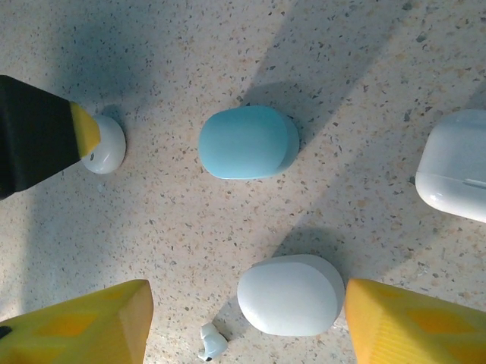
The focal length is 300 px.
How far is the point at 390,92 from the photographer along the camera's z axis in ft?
0.485

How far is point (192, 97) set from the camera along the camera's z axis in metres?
0.212

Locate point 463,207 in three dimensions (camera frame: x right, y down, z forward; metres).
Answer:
(0.089, 0.009, 0.119)

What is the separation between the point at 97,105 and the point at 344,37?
8.65 inches

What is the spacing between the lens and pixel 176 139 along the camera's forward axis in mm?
223

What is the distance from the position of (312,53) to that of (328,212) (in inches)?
3.55

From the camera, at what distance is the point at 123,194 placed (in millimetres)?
260

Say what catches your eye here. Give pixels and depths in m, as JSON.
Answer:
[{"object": "white pebble case", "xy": [290, 294], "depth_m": 0.155}, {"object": "pale blue case", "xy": [248, 141], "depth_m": 0.161}]

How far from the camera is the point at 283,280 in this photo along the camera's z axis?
6.18 inches

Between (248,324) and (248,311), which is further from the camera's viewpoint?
(248,324)

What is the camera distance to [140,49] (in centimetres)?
23.6

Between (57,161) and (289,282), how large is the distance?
0.148 meters

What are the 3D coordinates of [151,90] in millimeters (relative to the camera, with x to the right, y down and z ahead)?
(-73, -74, 233)

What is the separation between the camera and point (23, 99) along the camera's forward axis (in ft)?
0.519

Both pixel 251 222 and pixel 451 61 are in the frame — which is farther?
pixel 251 222

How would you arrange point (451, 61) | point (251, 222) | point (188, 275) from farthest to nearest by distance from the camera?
point (188, 275) > point (251, 222) > point (451, 61)

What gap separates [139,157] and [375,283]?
0.210m

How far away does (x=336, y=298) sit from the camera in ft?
0.479
